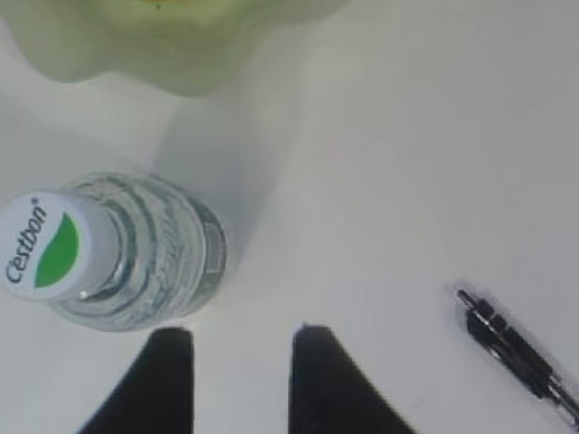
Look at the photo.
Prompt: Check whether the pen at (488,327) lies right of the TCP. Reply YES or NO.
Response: YES

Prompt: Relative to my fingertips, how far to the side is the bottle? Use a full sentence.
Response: In the left-right direction, the bottle is displaced from the claw by 34mm left.

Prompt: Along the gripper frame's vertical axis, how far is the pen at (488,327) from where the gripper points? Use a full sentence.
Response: The up/down move of the end effector in its own frame that lines it up with the pen at (488,327) is 116mm down.

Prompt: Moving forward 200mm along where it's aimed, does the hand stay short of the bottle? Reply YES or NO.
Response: NO

